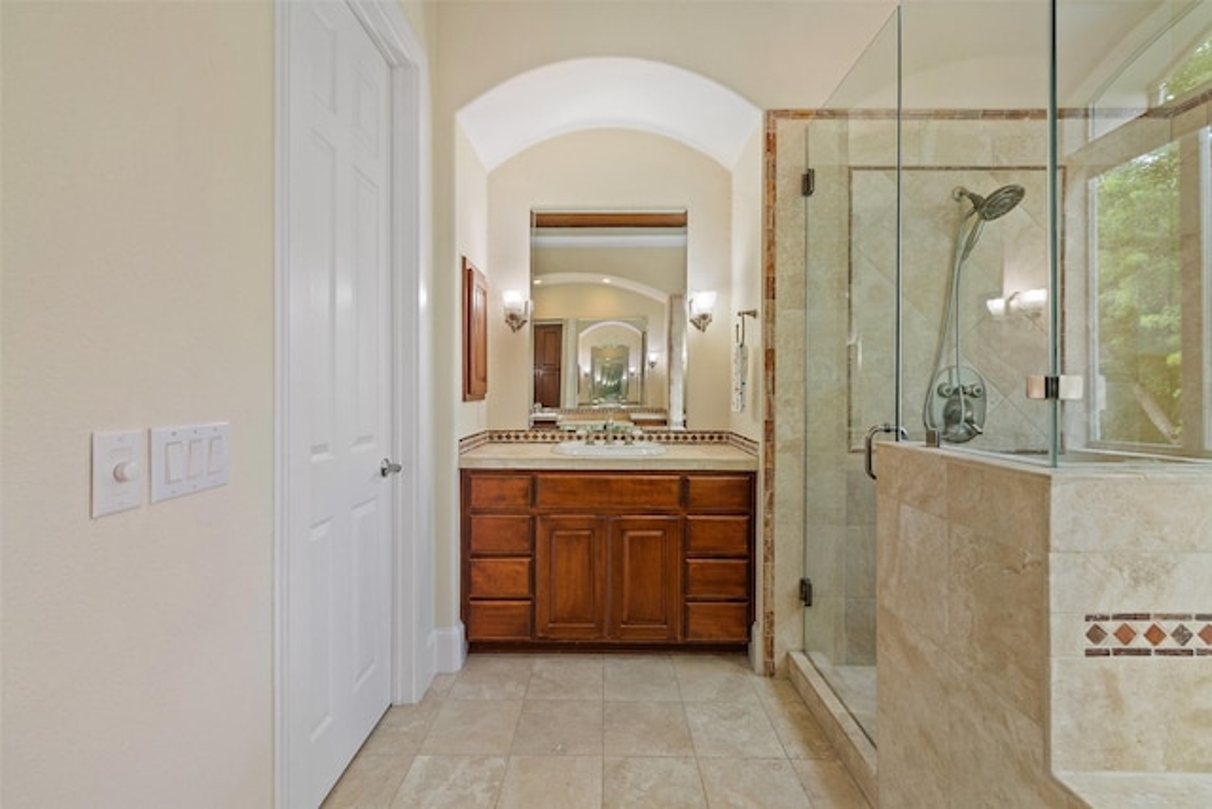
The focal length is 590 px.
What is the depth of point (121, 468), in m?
0.875
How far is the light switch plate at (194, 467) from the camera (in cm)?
103.1
